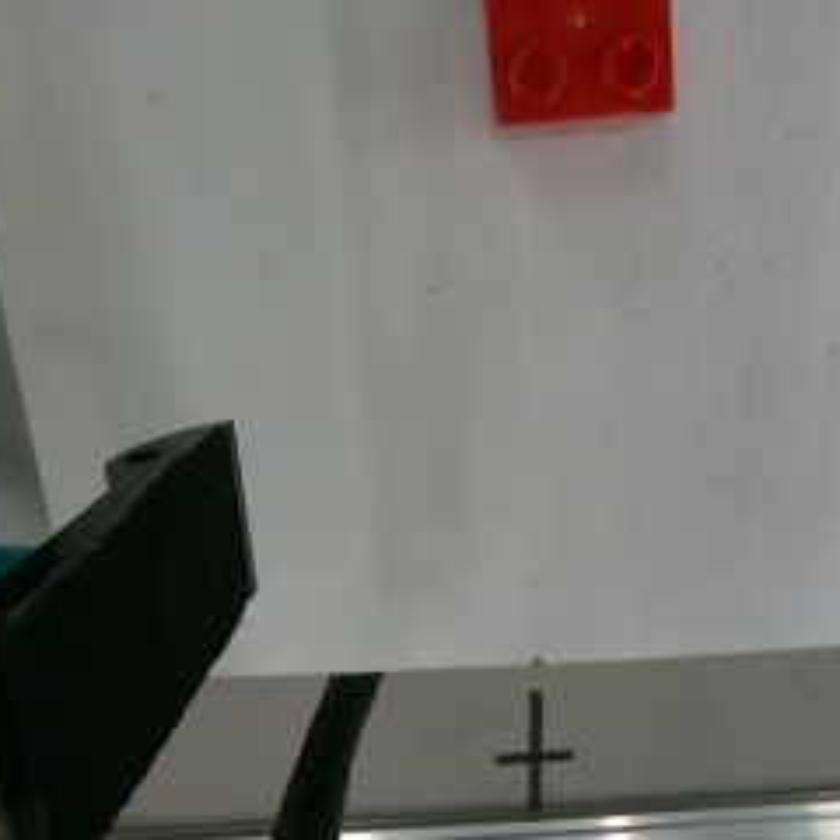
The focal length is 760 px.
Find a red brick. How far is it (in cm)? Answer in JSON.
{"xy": [582, 57], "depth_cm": 15.5}
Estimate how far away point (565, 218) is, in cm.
17.7
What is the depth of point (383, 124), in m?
0.168
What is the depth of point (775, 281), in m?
0.185
